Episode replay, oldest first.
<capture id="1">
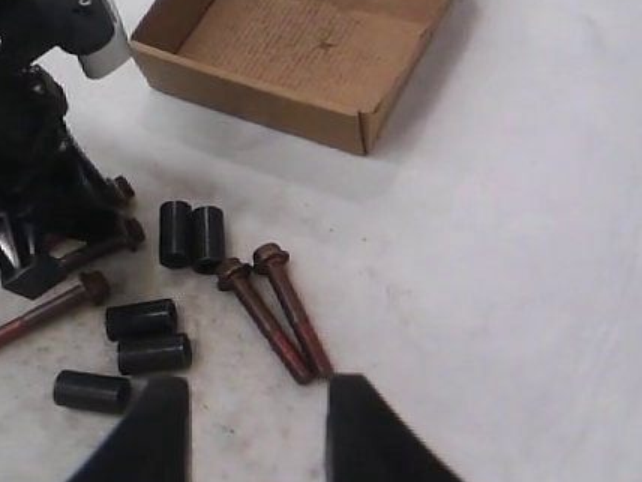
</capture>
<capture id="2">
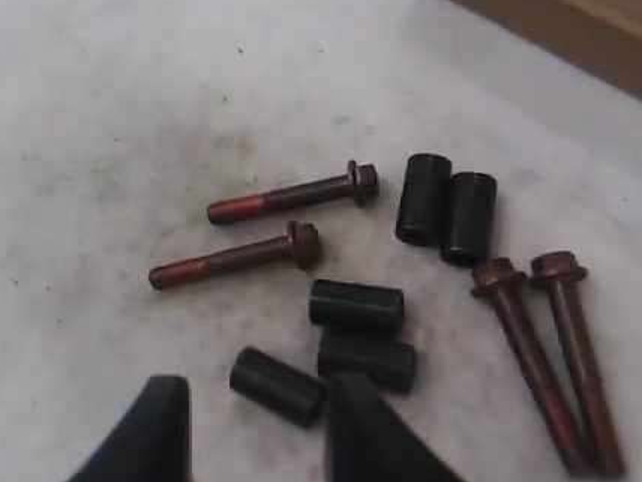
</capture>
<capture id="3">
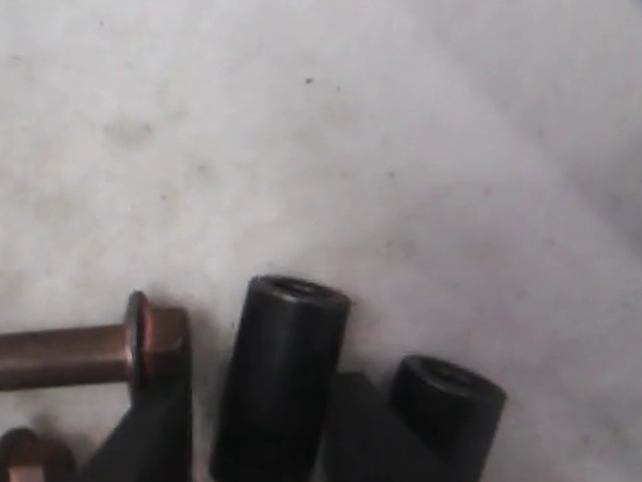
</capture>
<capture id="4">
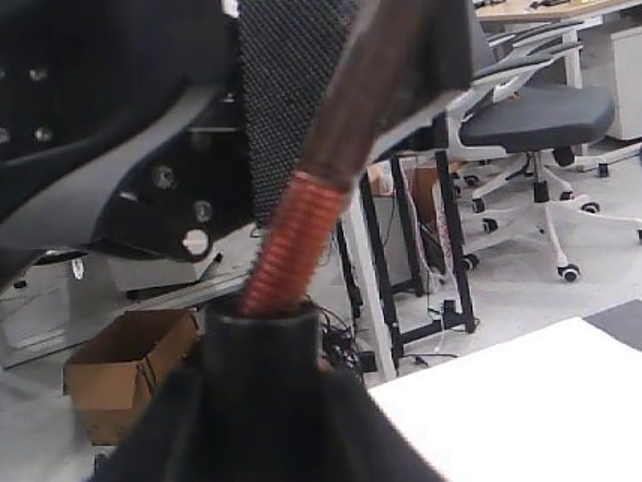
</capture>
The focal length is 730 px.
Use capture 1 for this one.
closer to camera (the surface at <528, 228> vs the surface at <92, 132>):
The surface at <528, 228>
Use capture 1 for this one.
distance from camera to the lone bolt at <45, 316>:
382 mm
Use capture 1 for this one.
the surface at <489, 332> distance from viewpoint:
359 mm
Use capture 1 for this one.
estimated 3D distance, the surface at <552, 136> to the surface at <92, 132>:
268 mm
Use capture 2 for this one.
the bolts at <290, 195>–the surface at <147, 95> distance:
101 mm
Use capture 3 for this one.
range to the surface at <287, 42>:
125 mm
